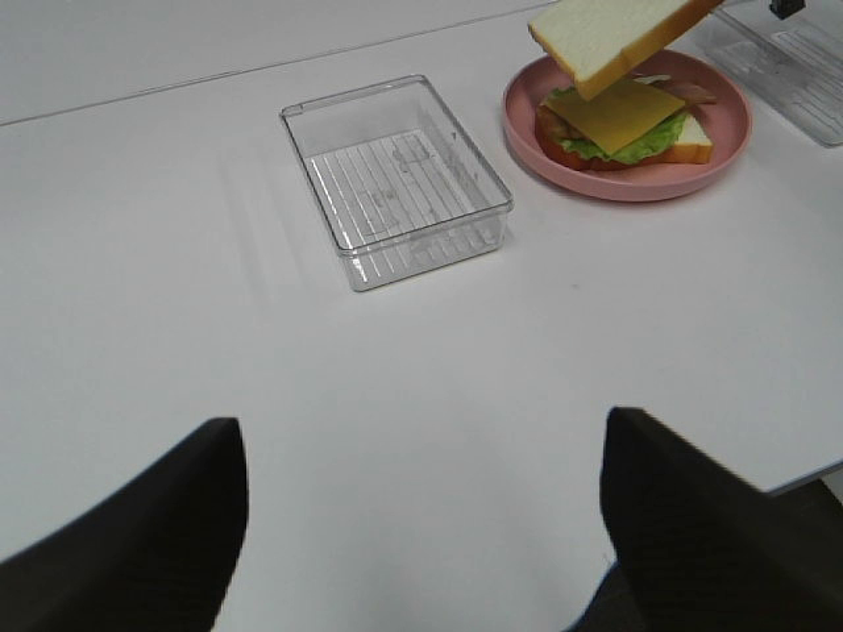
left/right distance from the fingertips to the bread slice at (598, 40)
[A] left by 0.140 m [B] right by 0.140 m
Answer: B
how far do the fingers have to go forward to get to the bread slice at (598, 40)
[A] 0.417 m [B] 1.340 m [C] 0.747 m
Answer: A
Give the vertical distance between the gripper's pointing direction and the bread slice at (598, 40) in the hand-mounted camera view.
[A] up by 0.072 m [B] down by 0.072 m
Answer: A
